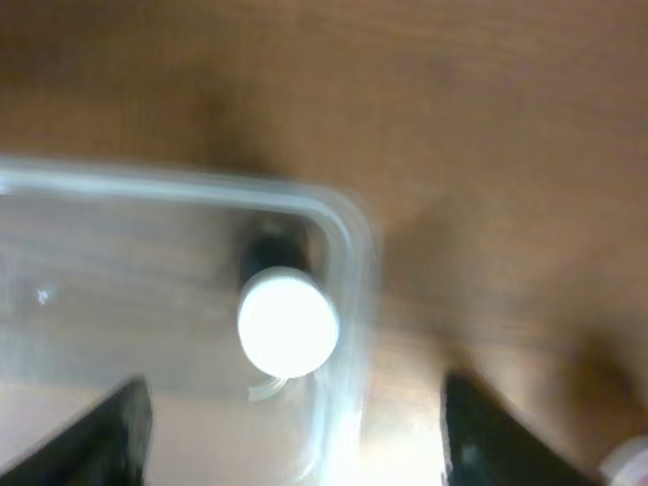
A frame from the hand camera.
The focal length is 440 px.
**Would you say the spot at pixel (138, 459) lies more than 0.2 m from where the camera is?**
no

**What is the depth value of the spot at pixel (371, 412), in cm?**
26.5 cm

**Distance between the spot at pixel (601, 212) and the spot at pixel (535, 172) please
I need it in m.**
0.047 m

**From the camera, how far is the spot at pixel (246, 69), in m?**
0.244 m

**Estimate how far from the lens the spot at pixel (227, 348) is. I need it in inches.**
10.0 in

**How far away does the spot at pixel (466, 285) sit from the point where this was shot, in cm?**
26.6 cm

